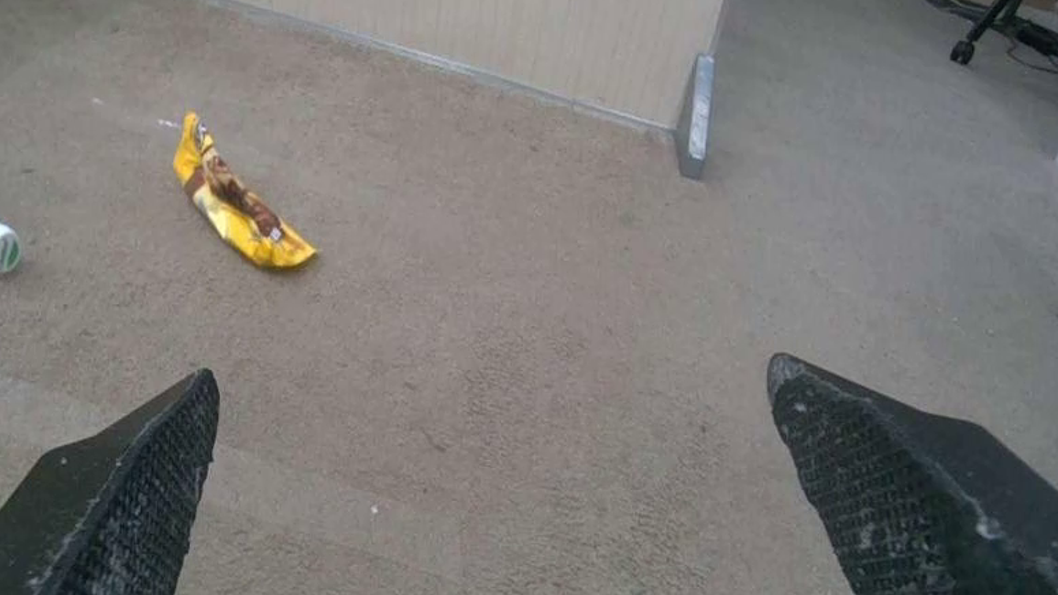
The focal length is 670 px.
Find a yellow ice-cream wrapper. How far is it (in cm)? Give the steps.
Position in the image: (232, 208)
Edge pixels: (180, 143), (288, 266)
Apparent size = √((288 − 180)² + (266 − 143)²) = 164 px
Physical size ≈ 19.1 cm
Depth = focal length × physical size ÷ apparent size = 670 × 19.1 ÷ 164 = 78.0 cm
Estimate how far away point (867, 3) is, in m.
2.300
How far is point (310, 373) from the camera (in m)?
0.618
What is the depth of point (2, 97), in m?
0.848
